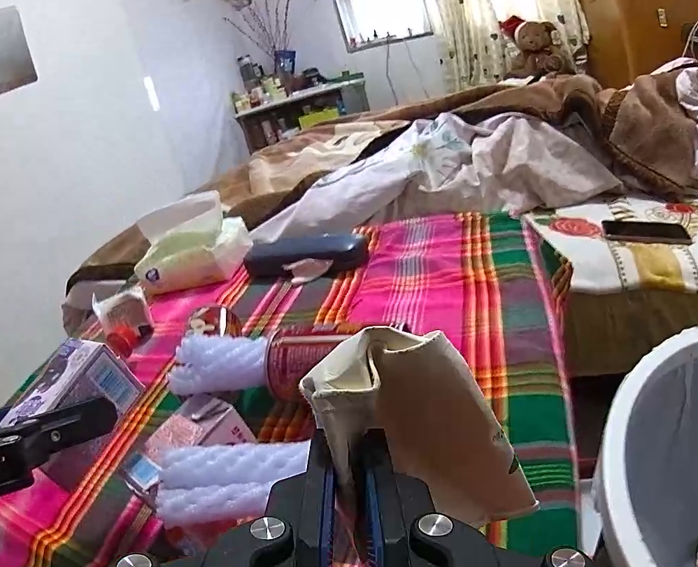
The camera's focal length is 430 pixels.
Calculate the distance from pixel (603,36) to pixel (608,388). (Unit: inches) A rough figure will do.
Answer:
79 inches.
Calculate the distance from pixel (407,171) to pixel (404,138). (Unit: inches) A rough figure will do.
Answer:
4 inches.
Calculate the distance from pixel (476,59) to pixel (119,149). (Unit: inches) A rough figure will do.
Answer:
79 inches.
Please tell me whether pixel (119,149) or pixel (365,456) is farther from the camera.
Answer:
Pixel (119,149).
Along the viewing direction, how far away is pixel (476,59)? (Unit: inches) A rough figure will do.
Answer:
89 inches.
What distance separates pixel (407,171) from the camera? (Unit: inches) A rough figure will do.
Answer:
28 inches.
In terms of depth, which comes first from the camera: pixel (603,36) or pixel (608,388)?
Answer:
Pixel (608,388).
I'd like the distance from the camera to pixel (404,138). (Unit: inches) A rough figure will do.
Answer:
31 inches.
